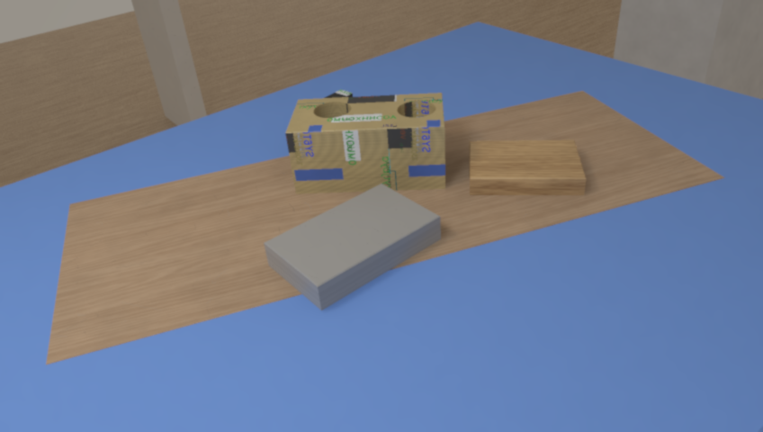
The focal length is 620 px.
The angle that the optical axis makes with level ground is 34 deg.
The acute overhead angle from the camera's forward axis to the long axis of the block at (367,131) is 85 deg.
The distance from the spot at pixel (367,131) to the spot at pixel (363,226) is 3.5 inches.
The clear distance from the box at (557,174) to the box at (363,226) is 2.3 inches.
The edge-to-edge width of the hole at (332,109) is 1.3 inches.
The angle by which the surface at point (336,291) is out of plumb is 0 deg.
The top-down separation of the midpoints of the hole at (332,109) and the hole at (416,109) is 2.9 inches.
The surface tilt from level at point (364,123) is 0 deg.
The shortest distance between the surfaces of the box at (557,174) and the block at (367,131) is 0.8 inches.
